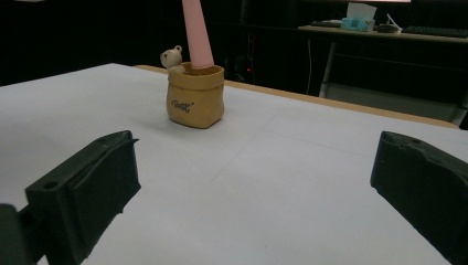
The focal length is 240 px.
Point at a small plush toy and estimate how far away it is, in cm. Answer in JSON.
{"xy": [171, 56], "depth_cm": 30.9}
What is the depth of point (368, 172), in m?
0.26
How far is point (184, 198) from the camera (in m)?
0.22
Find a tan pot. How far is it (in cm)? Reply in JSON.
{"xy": [193, 102], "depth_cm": 31.8}
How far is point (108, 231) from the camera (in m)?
0.18
